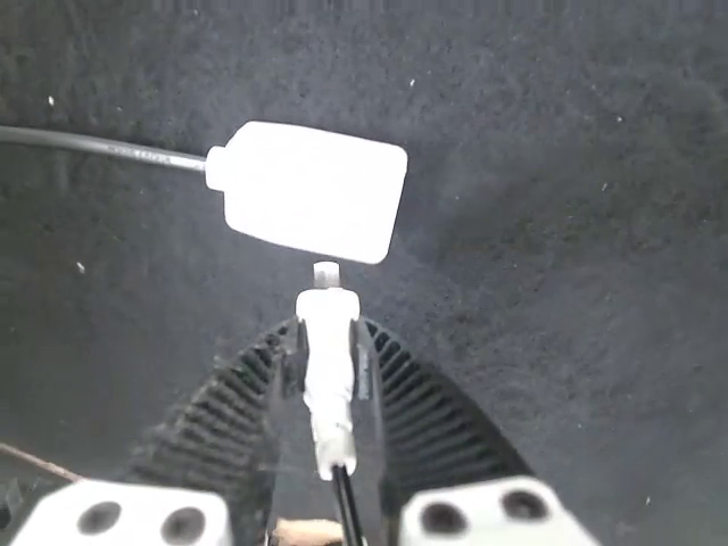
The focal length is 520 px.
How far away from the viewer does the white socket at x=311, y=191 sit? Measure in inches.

The z-distance from the camera to the white socket at x=311, y=191 is 5.5 inches.

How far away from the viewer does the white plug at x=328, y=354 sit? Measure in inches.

The z-distance from the camera to the white plug at x=328, y=354 is 4.9 inches.

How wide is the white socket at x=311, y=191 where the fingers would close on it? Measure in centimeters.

The breadth of the white socket at x=311, y=191 is about 3.5 centimeters.

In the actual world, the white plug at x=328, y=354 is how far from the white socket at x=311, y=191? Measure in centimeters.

The actual distance between the white plug at x=328, y=354 and the white socket at x=311, y=191 is close to 4.5 centimeters.

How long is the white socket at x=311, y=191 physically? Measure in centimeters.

From one end to the other, the white socket at x=311, y=191 is roughly 5.7 centimeters.

